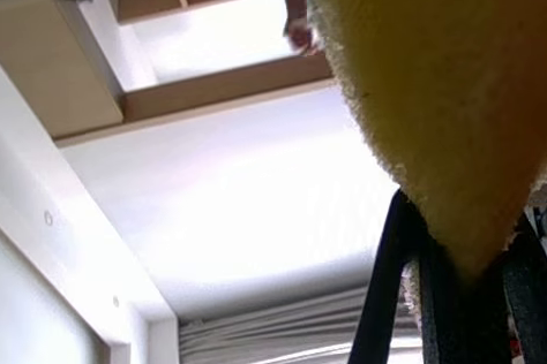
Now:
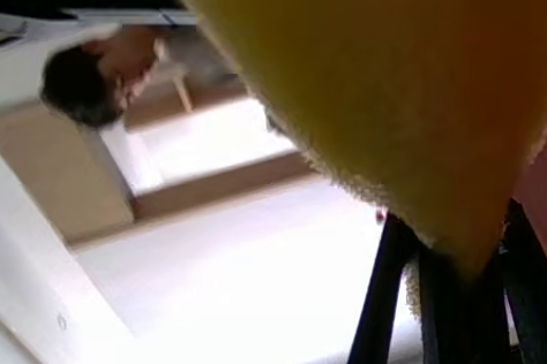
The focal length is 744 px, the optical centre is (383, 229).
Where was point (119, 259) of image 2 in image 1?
[108, 158]
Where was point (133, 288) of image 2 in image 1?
[123, 188]
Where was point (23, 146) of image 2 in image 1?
[8, 37]
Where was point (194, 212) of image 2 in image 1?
[186, 114]
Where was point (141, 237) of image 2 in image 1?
[132, 137]
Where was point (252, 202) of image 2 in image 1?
[245, 107]
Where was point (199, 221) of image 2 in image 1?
[190, 124]
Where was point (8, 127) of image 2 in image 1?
out of view
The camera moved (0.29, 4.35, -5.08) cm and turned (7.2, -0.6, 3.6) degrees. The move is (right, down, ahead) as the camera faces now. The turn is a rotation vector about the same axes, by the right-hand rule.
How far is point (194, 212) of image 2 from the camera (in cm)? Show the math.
Same point in image 1: (186, 114)
Lens distortion: small
Corrected for the turn = (186, 114) rotated by (-7.2, 0.6, -3.6) degrees = (192, 221)
Shift in y = 221 − 212 = 9 px, too small to triangulate
Estimated depth ≈ 380.2 cm
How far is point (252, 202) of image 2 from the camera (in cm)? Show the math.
Same point in image 1: (245, 107)
Lens distortion: small
Corrected for the turn = (245, 107) rotated by (-7.2, 0.6, -3.6) degrees = (250, 210)
Shift in y = 210 − 202 = 8 px, too small to triangulate
Estimated depth ≈ 382.0 cm
